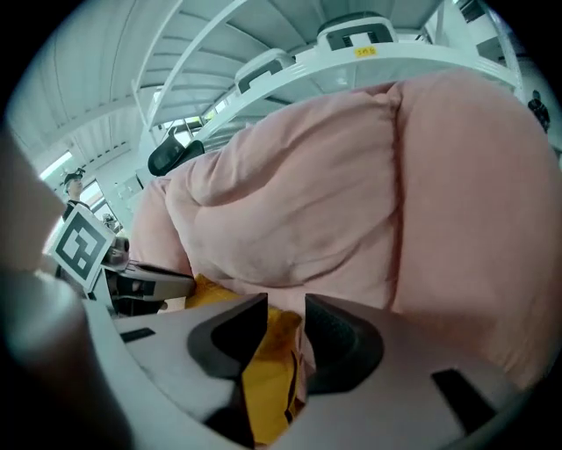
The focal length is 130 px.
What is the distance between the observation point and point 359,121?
80mm

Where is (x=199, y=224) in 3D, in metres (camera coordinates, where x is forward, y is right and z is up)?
(0.166, -0.113, 0.006)

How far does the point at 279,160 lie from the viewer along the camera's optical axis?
106 mm

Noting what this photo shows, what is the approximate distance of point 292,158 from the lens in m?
0.102

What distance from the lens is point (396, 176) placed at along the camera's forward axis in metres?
0.089

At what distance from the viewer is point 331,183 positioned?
0.317 feet

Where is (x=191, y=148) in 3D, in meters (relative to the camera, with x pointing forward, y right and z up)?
(0.513, -0.436, 0.392)

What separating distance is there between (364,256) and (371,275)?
0.023 meters

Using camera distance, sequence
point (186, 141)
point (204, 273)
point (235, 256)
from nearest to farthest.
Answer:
point (235, 256), point (204, 273), point (186, 141)

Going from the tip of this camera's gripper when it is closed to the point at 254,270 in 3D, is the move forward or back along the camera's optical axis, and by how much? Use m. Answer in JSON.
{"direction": "forward", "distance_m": 0.054}

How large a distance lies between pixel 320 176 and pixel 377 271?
101 millimetres

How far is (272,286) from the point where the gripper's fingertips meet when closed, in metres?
0.086

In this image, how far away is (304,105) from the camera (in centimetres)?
9.3

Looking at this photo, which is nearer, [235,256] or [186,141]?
[235,256]

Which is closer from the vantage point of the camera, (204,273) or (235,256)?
(235,256)

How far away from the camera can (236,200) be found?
0.437 ft

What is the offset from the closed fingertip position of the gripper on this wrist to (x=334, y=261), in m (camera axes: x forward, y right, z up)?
(0.008, 0.055, 0.023)

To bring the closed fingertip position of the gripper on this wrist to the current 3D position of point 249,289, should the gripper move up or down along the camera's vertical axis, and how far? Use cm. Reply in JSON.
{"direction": "down", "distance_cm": 4.9}

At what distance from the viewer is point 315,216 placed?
4.21 inches

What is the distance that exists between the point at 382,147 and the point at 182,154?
2.664ft

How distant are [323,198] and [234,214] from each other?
92 millimetres

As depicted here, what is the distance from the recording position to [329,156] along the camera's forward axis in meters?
0.092

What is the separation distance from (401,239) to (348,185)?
72 mm

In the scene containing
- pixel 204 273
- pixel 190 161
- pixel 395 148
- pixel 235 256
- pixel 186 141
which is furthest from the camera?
pixel 186 141

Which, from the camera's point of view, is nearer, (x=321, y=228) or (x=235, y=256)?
(x=321, y=228)

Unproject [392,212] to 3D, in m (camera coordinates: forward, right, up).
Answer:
(0.096, 0.097, 0.014)

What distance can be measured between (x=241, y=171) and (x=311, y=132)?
7.2 cm
